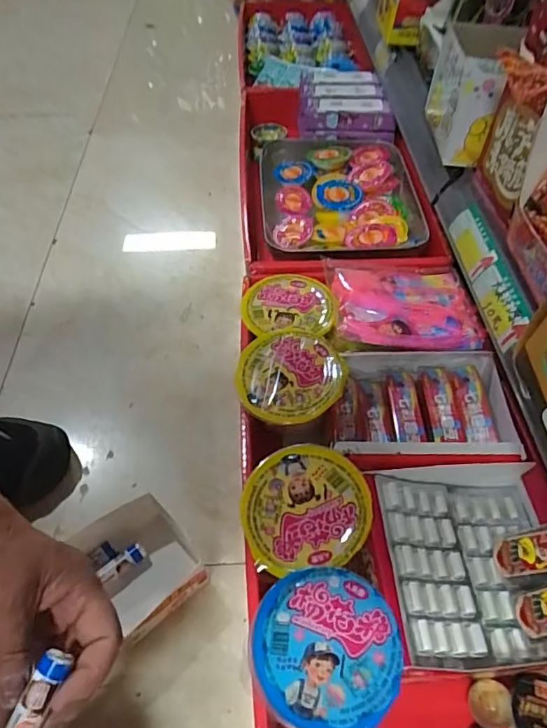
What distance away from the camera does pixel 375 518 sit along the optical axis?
0.370 meters

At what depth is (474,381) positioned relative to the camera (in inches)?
18.48

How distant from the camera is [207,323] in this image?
64.9 centimetres

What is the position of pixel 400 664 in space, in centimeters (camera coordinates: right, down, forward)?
(7.6, 18.0, 30.9)

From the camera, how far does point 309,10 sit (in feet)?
3.742

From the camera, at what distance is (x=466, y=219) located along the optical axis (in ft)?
1.666

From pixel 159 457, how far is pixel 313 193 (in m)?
0.402

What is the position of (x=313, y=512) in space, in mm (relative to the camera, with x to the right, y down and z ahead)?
(29, 107, 374)

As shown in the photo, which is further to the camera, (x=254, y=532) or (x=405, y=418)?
(x=405, y=418)

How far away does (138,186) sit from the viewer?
886 millimetres

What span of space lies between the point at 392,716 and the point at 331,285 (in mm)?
362

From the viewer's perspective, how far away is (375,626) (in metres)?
0.322

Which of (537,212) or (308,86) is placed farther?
(308,86)

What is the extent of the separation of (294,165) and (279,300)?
313 millimetres

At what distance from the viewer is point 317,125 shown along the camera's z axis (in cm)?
75.4

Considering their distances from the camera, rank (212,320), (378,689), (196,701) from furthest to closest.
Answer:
(212,320) → (196,701) → (378,689)

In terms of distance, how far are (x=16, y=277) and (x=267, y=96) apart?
1.641 feet

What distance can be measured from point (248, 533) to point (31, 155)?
2.992ft

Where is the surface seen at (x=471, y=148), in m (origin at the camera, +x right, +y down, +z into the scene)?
(0.197, -0.215, 0.516)

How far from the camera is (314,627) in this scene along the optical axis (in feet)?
1.070

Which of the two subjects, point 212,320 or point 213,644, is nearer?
point 213,644

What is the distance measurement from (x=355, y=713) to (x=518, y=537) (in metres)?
0.168

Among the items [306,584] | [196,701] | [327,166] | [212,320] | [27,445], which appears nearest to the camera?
[306,584]
